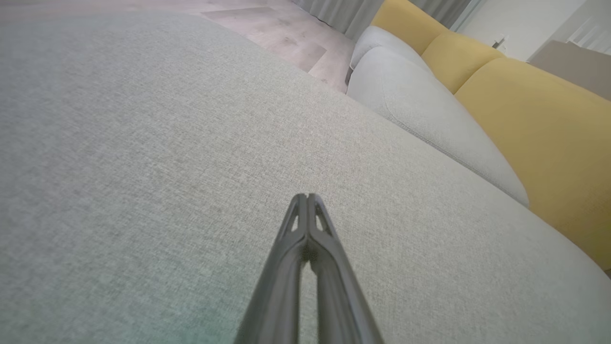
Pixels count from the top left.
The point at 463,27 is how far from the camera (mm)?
The point at 463,27 sits about 2591 mm away.
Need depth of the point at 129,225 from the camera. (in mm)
Depth: 116 mm.
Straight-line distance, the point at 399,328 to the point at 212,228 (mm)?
~131 mm
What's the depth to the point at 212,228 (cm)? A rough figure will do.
Roughly 13 cm.
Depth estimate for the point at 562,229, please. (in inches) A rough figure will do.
Depth: 25 in.
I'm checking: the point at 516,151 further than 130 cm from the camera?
No.
